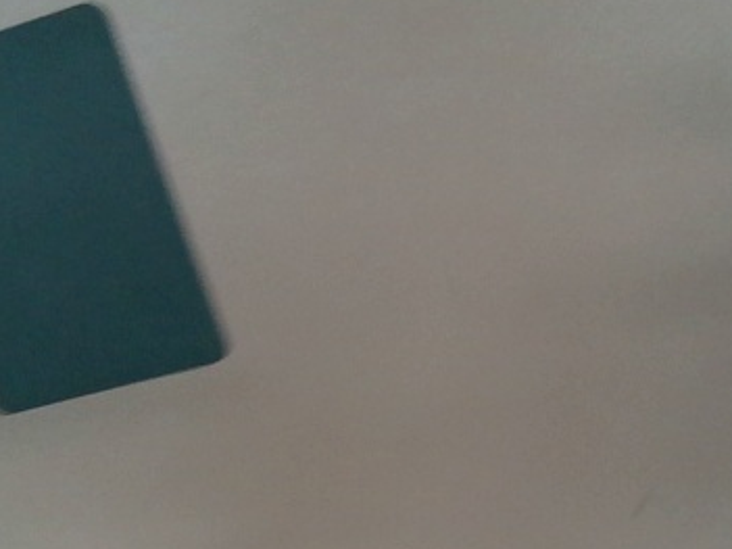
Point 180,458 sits 51.3cm from the camera.
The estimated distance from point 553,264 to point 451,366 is 8.5cm.
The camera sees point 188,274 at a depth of 47.9cm.
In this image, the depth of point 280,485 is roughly 51.2cm.
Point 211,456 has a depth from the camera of 51.1cm.
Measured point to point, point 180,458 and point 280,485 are 6.6cm apart.
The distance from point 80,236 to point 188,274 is 6.5cm.
